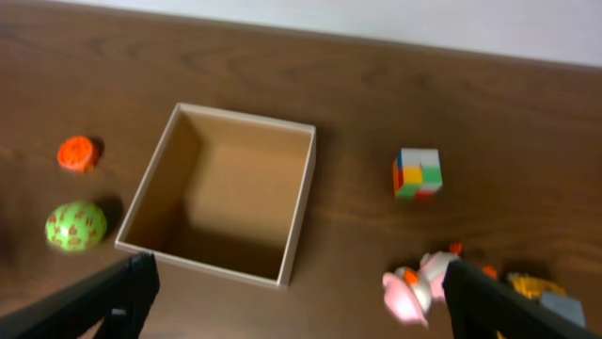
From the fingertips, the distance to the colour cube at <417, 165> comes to 0.345 m.
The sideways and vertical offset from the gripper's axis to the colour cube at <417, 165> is 0.154 m to the right and 0.091 m down.
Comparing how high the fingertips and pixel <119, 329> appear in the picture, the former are higher.
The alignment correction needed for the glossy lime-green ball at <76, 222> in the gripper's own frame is 0.279 m to the left and 0.148 m down.
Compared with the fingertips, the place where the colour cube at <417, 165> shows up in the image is higher.
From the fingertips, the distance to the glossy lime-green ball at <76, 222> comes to 0.398 m.
